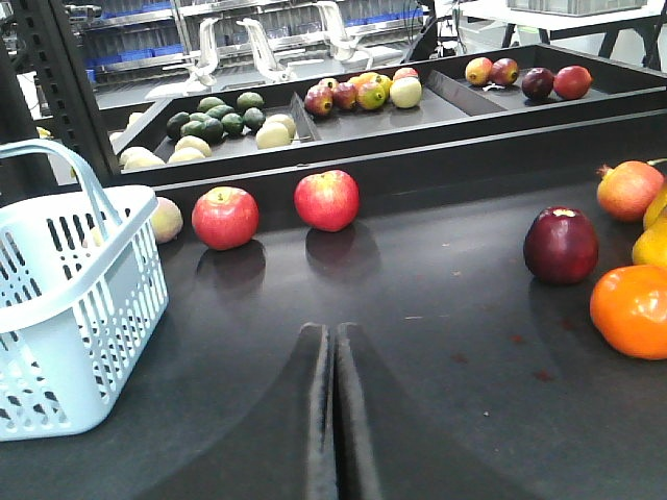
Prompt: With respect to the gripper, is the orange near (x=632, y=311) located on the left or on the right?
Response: Right.

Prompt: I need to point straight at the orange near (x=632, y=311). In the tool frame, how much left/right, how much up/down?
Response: 264 mm right, 152 mm down.

